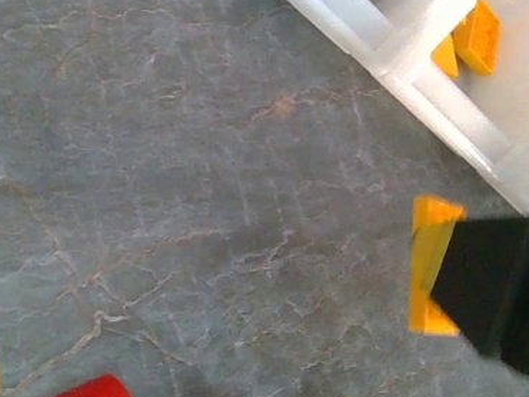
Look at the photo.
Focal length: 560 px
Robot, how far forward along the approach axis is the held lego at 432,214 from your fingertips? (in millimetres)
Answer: Roughly 155 millimetres
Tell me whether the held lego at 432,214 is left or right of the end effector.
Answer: Right
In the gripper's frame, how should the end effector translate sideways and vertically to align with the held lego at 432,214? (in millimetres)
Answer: Right 78 millimetres; down 72 millimetres
